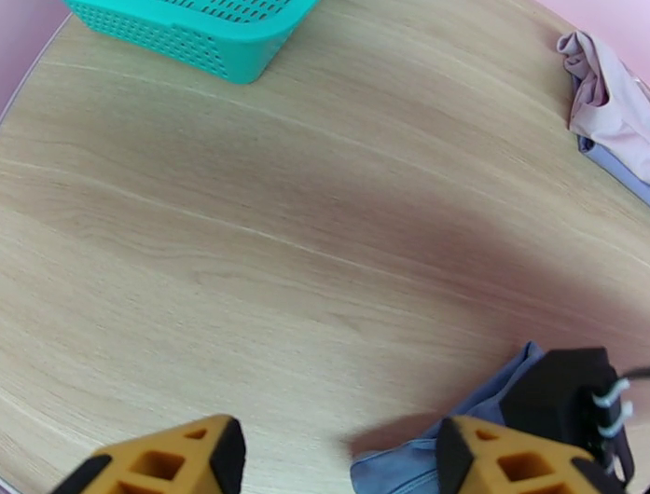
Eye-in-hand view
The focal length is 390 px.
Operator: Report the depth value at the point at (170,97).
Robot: Around 0.274 metres.
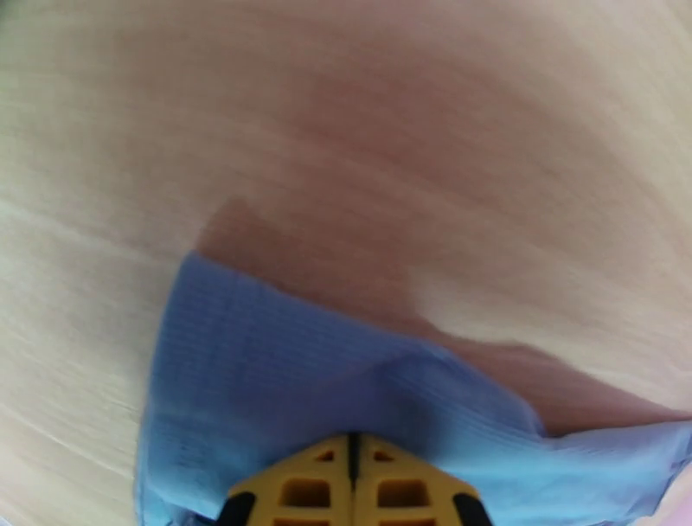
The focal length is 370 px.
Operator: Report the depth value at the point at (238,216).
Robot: Around 0.070 metres.
